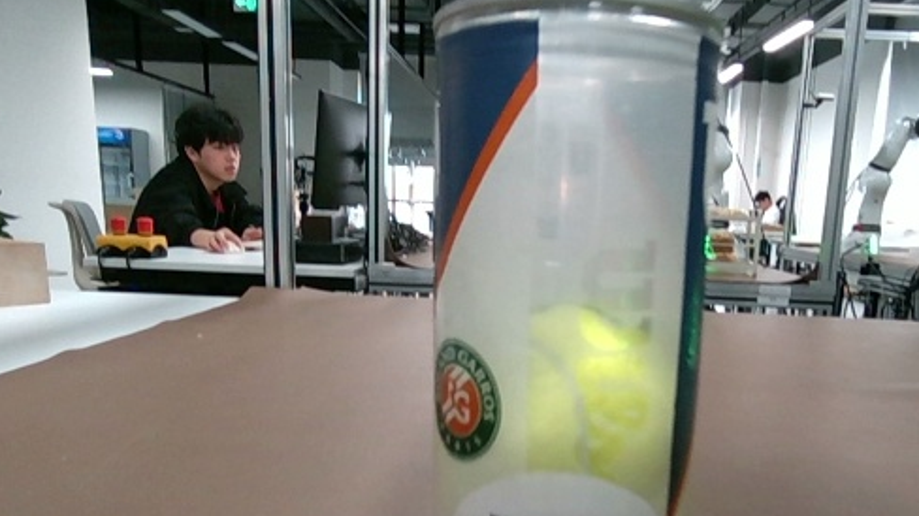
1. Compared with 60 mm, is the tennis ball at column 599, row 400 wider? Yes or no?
No
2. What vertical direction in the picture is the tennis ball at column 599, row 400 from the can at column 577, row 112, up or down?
Down
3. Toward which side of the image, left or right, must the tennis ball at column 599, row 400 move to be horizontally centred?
Left
